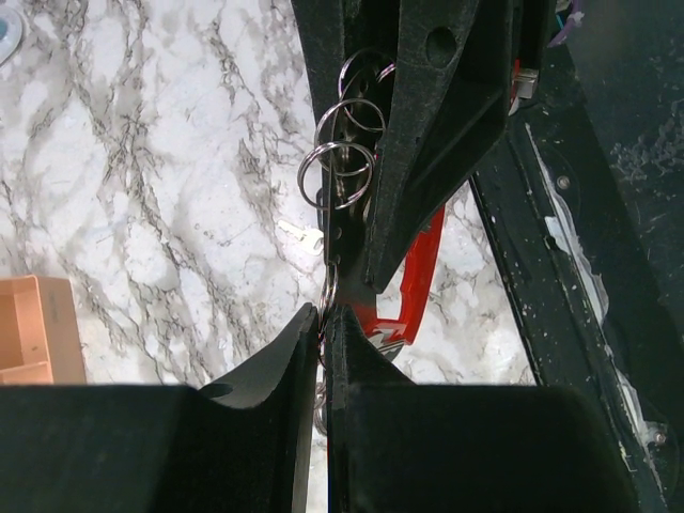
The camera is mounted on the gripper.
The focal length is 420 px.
What's the distance from my viewpoint to the spot at pixel (507, 75) in millimeters? Number only.
133

Please tell me whether the spot at pixel (350, 348) or the spot at pixel (58, 288) is farther from the camera.
spot at pixel (58, 288)

At what distance from the camera does the spot at pixel (369, 282) appear in millimeters? Number only.
147

depth of the spot at pixel (271, 347)
I need it in millimeters. Number only.
100

How much is the distance from the spot at pixel (253, 185) to the spot at pixel (139, 81) in millimeters? Number only.
179

Please tell me the depth of the spot at pixel (139, 81) as seen from the camera. I need it in millimeters. Number only.
451

